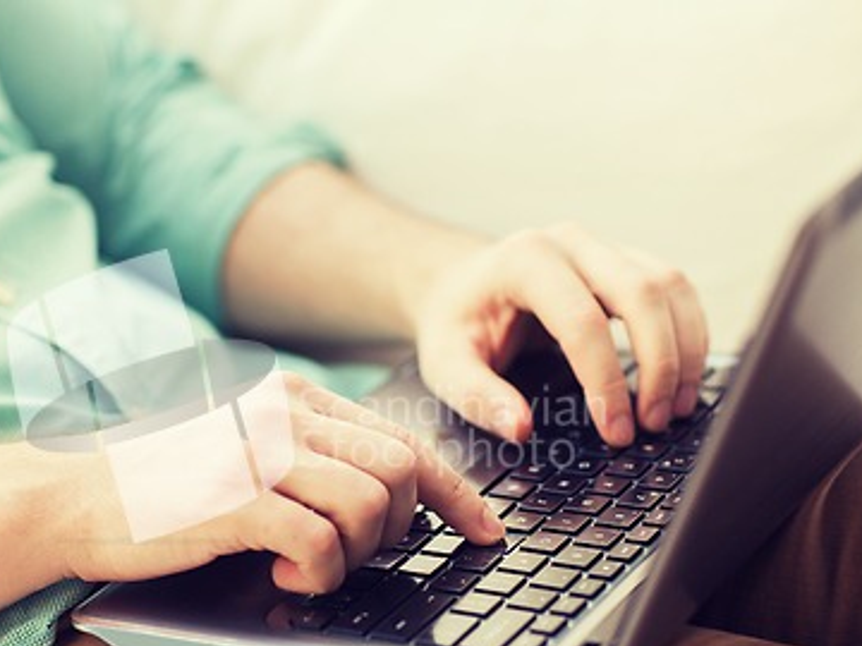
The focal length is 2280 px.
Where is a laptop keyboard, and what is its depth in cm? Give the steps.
Location: (537, 553)
Opposite edges: (302, 630), (729, 376)
Size in the image = √((729 − 302)² + (630 − 376)²) = 497 px
Actual size ≈ 21.8 cm
Distance = focal length × actual size / size in the image = 2280 × 21.8 / 497 = 100.0 cm
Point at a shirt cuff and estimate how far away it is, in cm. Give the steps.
Location: (238, 204)
Opposite edges: (185, 295), (300, 125)
Size in the image = √((300 − 185)² + (295 − 125)²) = 205 px
Actual size ≈ 12.7 cm
Distance = focal length × actual size / size in the image = 2280 × 12.7 / 205 = 141.2 cm
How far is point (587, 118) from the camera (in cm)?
135.0
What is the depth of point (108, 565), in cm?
101.0
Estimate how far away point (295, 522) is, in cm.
97.3
